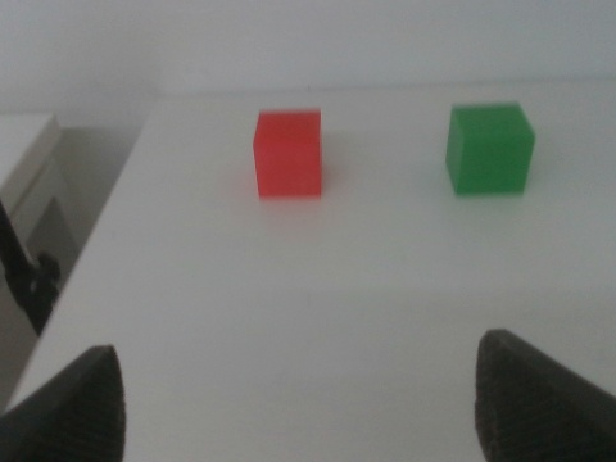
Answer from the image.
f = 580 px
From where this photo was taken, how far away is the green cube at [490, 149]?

16.7 inches.

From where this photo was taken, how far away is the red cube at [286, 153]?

16.9 inches.

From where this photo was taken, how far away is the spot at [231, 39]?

23.1 inches.

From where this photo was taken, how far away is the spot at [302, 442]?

11.8 inches.

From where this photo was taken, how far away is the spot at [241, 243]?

16.8 inches.

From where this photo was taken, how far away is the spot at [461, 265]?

15.6 inches.

